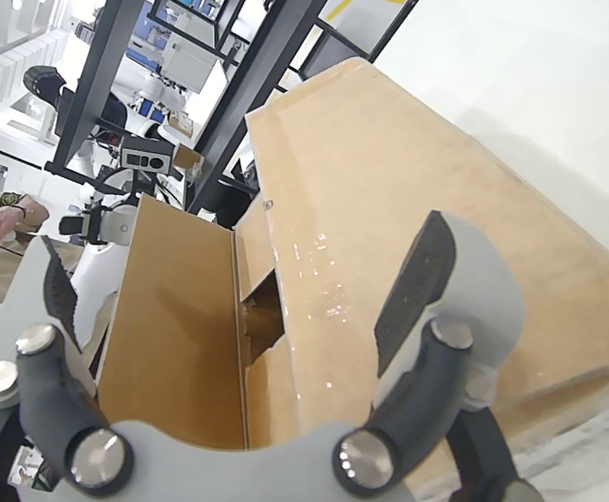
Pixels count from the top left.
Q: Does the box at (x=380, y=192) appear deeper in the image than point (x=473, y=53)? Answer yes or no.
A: No
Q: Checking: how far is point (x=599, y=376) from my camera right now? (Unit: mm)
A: 130 mm
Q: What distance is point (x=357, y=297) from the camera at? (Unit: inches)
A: 7 in
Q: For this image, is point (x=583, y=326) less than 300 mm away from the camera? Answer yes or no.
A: Yes
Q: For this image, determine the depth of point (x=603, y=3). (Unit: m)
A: 0.32 m
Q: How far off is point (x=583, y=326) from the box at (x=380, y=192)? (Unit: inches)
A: 4 in
